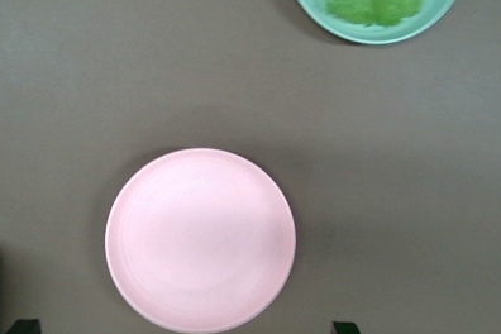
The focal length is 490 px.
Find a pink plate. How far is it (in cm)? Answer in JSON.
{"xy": [201, 241], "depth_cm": 53.7}
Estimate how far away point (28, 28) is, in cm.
49.4
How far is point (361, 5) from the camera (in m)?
0.509
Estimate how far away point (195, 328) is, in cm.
53.8
